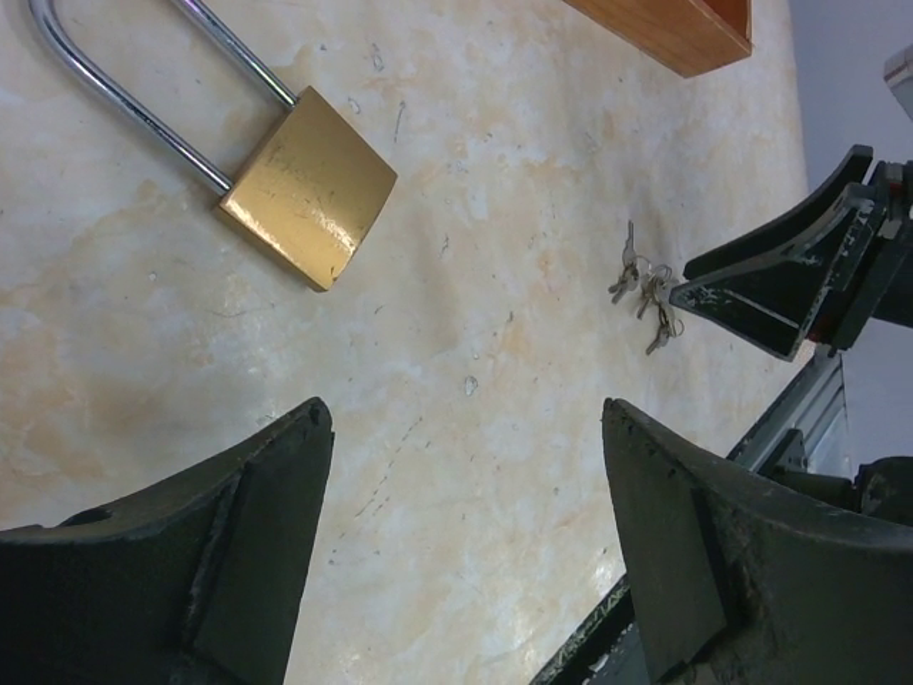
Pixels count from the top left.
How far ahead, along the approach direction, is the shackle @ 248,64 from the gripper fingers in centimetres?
Looks like 10.8 centimeters.
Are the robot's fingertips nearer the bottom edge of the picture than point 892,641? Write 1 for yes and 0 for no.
0.
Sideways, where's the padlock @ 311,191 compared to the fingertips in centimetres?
Around 5.3 centimeters to the left.
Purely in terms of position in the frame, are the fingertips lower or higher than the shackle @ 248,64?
In the frame, the fingertips appear lower than the shackle @ 248,64.
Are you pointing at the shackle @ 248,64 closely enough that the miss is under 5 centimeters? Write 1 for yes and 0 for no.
0
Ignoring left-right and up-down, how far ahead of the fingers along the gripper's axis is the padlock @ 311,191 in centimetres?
About 7.6 centimeters.
